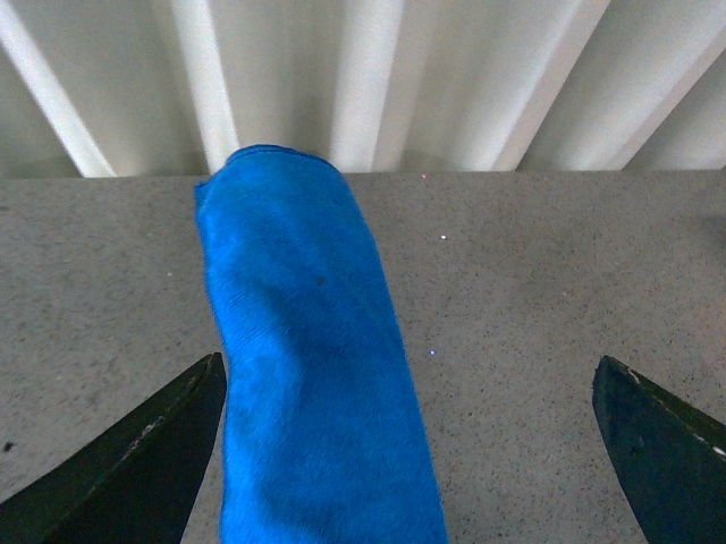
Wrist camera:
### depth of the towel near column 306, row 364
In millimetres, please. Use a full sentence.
From where the picture was taken, the towel near column 306, row 364 is about 250mm away.

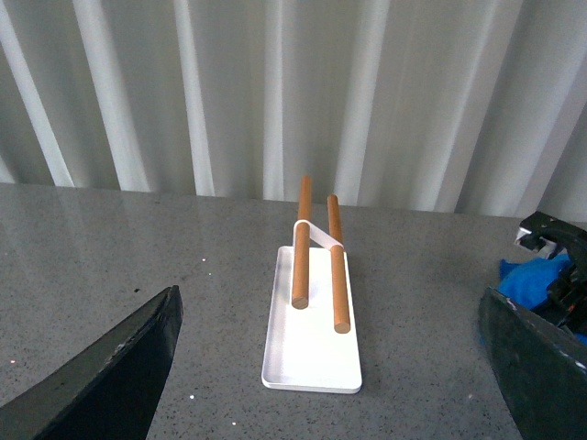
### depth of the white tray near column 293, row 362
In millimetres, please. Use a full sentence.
From where the picture was taken, the white tray near column 293, row 362 is about 411mm away.

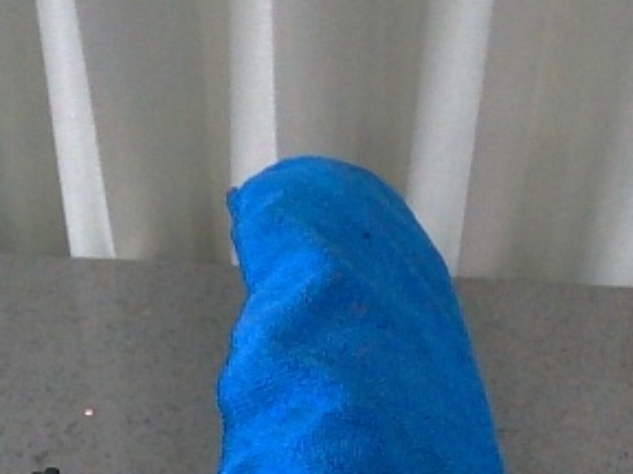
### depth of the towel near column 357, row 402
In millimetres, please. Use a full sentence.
From where the picture was taken, the towel near column 357, row 402 is about 329mm away.

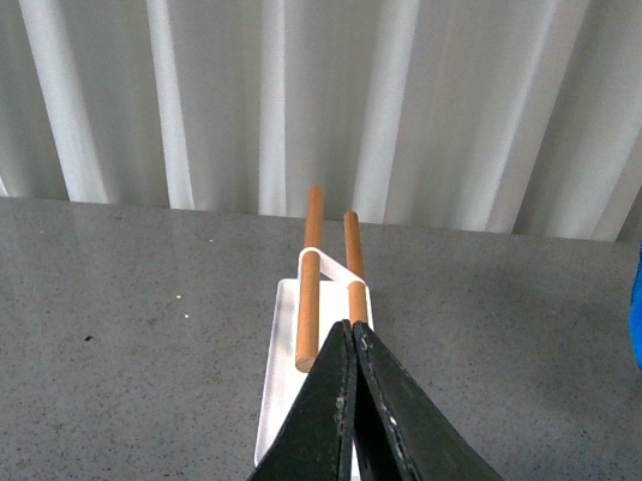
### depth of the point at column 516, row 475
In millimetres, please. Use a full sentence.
From where the picture was taken, the point at column 516, row 475 is about 392mm away.

